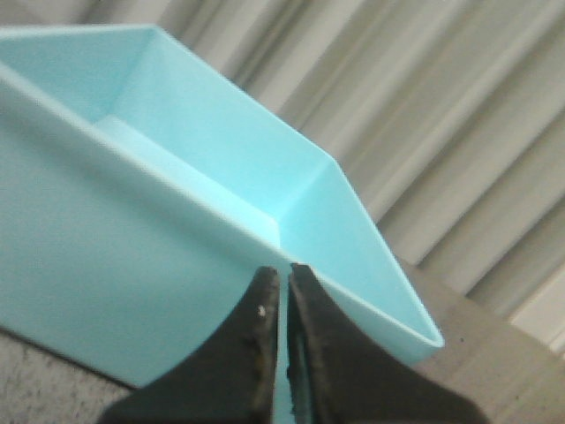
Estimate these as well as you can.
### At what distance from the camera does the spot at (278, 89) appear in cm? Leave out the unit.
62.7

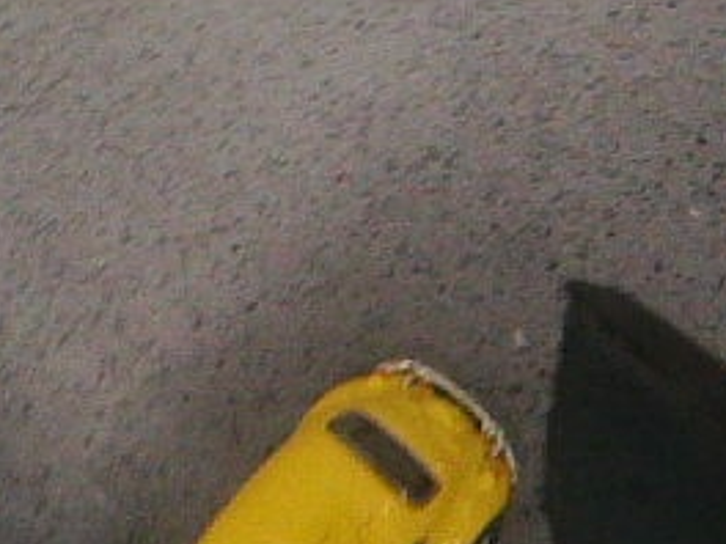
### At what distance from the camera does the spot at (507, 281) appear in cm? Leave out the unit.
33.7

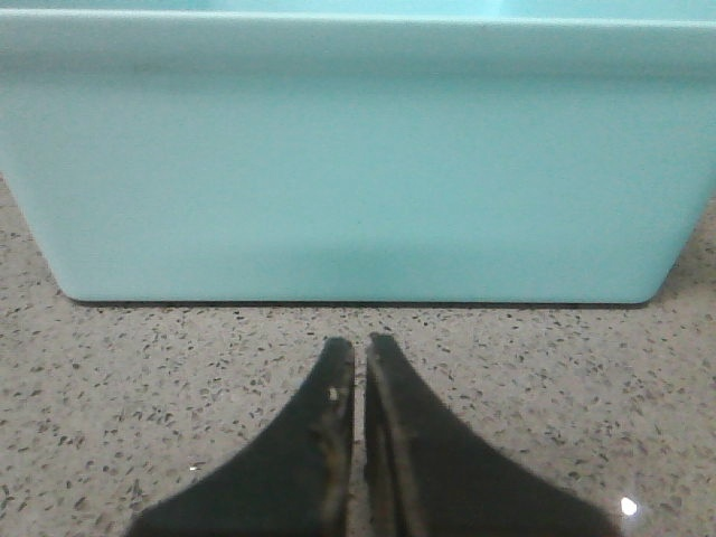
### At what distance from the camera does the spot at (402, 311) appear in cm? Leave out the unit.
20.2

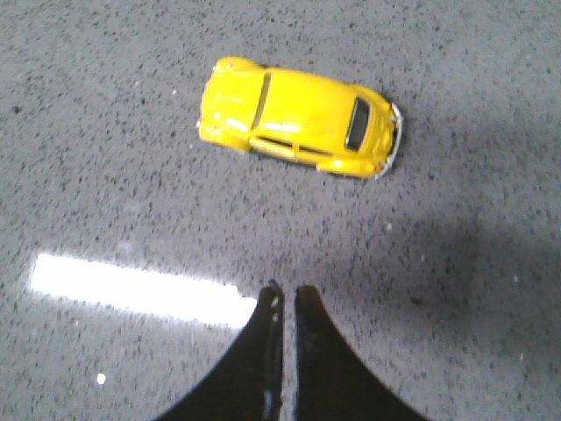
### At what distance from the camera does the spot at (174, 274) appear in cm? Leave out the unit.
24.3

